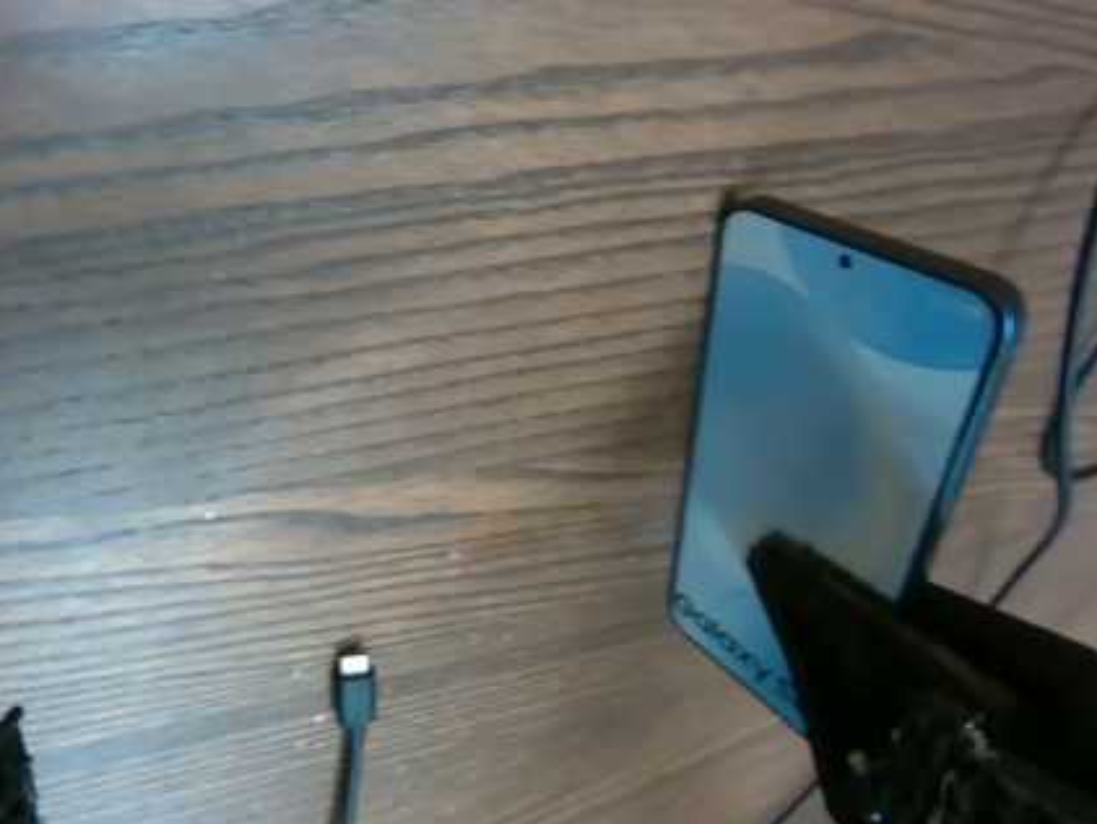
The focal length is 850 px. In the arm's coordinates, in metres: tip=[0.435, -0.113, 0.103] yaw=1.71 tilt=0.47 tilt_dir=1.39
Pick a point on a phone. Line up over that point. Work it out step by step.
Phone: pixel (864, 328)
Spot straight below the gripper: (204, 361)
Gap right in the image ≈ 0.146 m
Gap up in the image ≈ -0.003 m
Image right, in the arm's axes = (cos(yaw), sin(yaw)) = (cos(1.71), sin(1.71)) = (-0.139, 0.990)
Image up, in the arm's axes = (-sin(yaw), cos(yaw)) = (-0.990, -0.139)
Move = gap right * image right + gap up * image up = 0.146 * (-0.139, 0.990) + (-0.003) * (-0.990, -0.139) = (-0.017, 0.145) m
Goal = tip + move = (0.435, -0.113) + (-0.017, 0.145) = (0.418, 0.032) m
Distance to move = sqrt((-0.017)^2 + 0.145^2) = 0.146 m
Lined up to begin with (within 0.02 m)? 0.146 >= 0.02, so no
